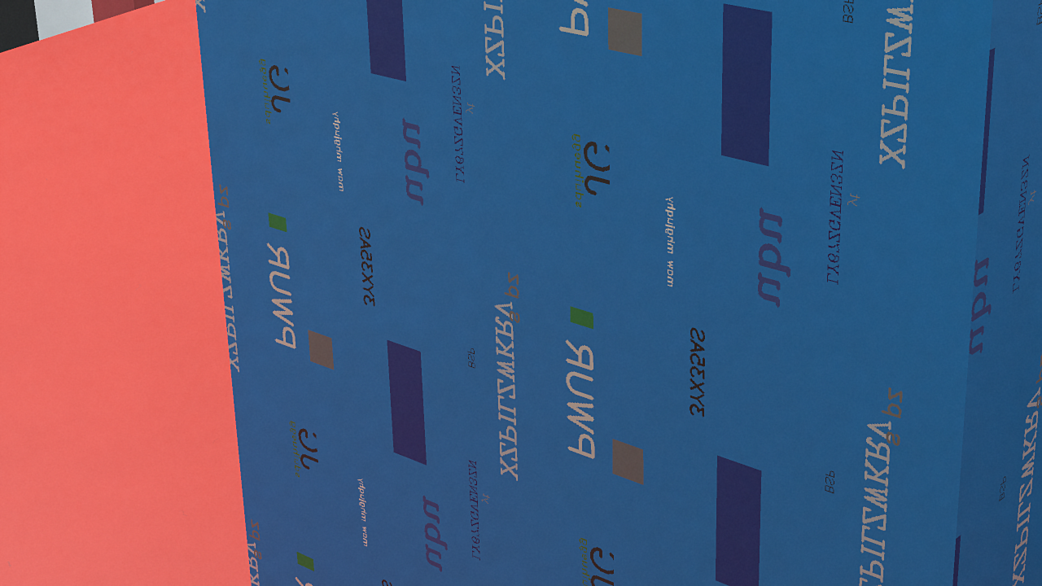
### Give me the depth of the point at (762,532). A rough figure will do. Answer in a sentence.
That's 31 centimeters.

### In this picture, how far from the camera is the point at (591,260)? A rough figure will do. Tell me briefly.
Close to 32 centimeters.

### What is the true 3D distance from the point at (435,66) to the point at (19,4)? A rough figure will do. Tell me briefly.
Estimated: 152 centimeters.

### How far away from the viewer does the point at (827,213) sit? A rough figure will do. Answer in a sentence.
Its depth is about 28 centimeters.

